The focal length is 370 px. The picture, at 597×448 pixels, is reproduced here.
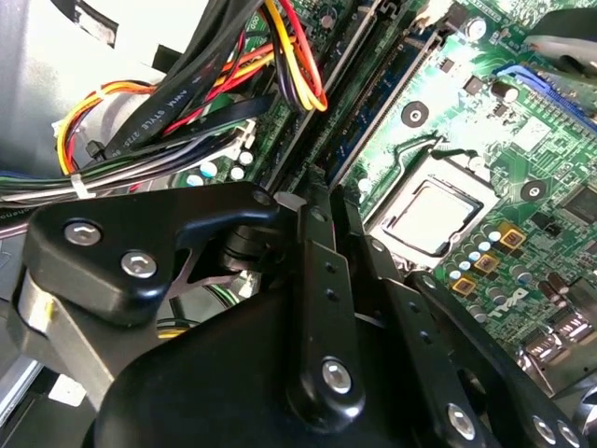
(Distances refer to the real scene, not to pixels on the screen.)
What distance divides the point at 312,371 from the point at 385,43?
0.418ft

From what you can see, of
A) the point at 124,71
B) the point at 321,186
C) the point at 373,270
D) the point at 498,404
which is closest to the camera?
the point at 498,404

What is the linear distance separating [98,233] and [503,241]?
0.185 m

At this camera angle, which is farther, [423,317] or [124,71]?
[124,71]

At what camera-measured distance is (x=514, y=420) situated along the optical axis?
3.09 inches

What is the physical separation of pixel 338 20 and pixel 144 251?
11.3cm

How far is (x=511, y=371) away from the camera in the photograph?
3.56 inches

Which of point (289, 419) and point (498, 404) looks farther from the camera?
point (498, 404)

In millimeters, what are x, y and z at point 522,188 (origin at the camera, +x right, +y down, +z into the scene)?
(110, -17, 179)

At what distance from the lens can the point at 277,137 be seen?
160 millimetres

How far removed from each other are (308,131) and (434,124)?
2.22 inches

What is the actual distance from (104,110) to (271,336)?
15.5 cm

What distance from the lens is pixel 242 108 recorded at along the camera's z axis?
4.67 inches

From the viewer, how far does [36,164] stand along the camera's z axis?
0.640 ft

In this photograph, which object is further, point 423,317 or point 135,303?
point 423,317

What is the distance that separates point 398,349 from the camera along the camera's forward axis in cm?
8.1

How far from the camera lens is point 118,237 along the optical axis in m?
0.074

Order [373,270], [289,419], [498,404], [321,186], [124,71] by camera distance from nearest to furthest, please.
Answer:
[289,419] → [498,404] → [373,270] → [321,186] → [124,71]

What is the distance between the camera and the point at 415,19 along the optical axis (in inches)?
5.14

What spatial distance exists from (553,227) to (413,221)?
0.071m

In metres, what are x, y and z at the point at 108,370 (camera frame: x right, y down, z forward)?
(-0.031, 0.025, 0.061)

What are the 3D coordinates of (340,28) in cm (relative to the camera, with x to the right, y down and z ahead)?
(1.6, -7.2, 13.8)

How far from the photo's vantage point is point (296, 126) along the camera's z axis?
145 millimetres
